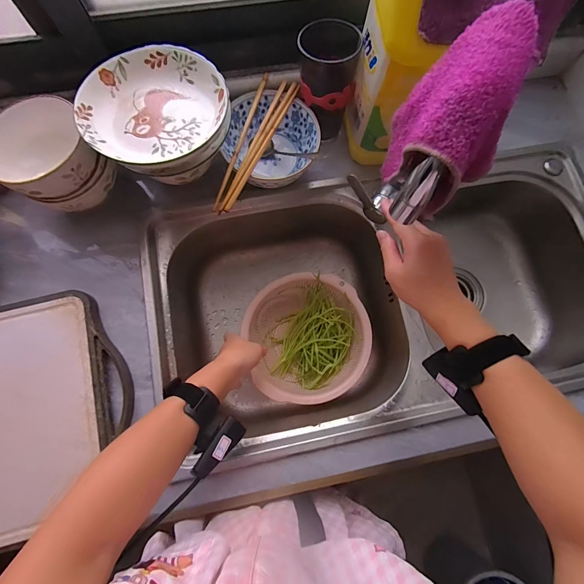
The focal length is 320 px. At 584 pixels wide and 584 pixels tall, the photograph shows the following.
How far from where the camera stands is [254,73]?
1.610 feet

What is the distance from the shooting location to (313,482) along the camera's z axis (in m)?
0.424

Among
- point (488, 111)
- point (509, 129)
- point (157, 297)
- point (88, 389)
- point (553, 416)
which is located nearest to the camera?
point (488, 111)

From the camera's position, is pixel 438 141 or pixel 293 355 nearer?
pixel 438 141

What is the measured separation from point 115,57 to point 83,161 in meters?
0.138

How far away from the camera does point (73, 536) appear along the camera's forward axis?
0.233m

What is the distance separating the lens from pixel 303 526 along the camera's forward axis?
38.1cm

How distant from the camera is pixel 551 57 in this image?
0.584 metres

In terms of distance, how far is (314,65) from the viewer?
0.452m

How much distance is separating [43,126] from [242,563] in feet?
1.789

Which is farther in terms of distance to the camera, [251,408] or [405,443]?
[251,408]

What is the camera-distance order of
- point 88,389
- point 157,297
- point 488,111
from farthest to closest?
point 157,297, point 88,389, point 488,111

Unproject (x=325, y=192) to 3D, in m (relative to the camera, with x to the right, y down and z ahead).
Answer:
(0.057, -0.170, 0.539)

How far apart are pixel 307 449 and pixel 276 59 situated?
22.81 inches

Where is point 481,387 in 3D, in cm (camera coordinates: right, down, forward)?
(16.8, 8.5, 28.2)

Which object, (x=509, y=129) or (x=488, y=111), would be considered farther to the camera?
(x=509, y=129)

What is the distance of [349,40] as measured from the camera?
18.04 inches

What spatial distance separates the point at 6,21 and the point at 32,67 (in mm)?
299

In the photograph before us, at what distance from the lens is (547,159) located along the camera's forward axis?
566 millimetres

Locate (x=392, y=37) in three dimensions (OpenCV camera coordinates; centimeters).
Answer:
(10.8, -27.3, 34.1)

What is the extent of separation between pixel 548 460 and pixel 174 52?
586 mm

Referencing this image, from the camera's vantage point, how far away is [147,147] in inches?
15.35

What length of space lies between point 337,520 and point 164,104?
58.8cm
